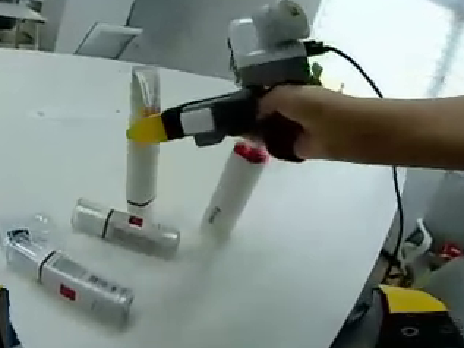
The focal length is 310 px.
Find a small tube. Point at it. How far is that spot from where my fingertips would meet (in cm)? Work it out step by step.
Where the fingertips would meet: pixel (185, 271), depth ≈ 12.4 cm
Small tube: pixel (131, 233), depth ≈ 33.4 cm
Ahead = object depth − fingertip depth = 33.4 − 12.4 = 21.0 cm
Right of the fingertips ≈ -6.5 cm
Down from the fingertips ≈ 4.0 cm
Straight-line distance = √(ahead² + right² + down²) = √(21.0² + (-6.5)² + 4.0²) = 22.3 cm
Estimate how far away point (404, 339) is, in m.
0.062
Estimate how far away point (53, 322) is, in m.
0.215
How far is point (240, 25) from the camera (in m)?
0.259
